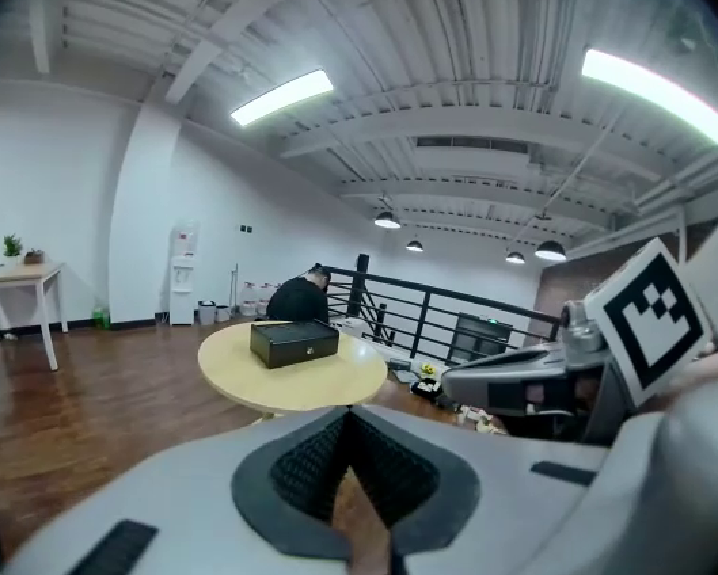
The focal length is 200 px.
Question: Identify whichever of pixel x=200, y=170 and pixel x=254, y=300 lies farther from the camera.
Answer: pixel x=254, y=300

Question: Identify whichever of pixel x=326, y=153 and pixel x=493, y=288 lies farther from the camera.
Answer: pixel x=493, y=288

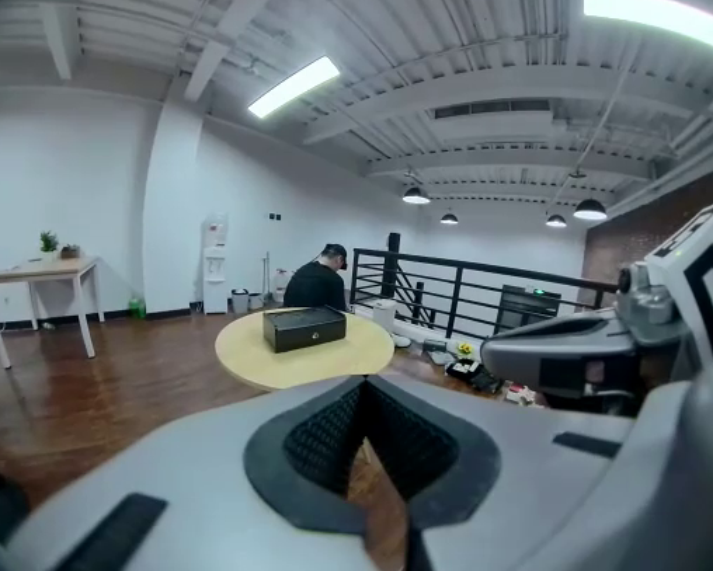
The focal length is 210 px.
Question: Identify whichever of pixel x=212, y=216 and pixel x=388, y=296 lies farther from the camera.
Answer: pixel x=388, y=296

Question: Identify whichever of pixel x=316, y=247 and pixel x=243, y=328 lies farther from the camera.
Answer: pixel x=316, y=247

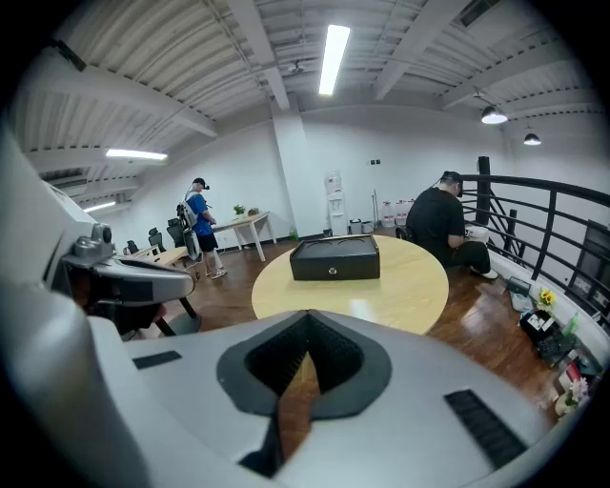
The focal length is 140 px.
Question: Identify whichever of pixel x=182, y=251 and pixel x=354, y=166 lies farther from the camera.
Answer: pixel x=354, y=166

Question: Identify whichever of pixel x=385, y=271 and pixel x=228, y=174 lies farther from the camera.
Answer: pixel x=228, y=174

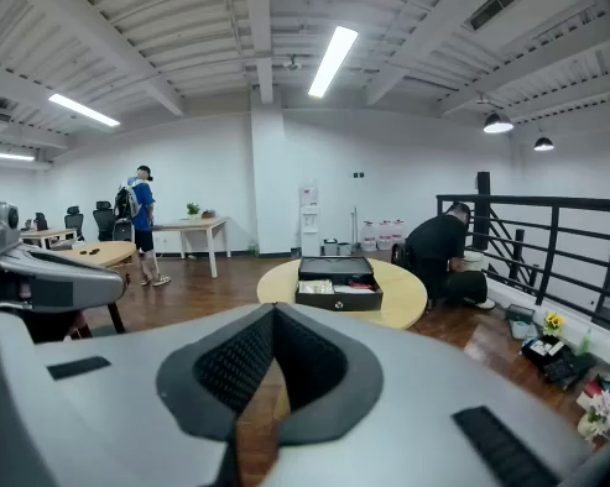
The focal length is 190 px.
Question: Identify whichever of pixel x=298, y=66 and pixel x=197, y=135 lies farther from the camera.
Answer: pixel x=197, y=135

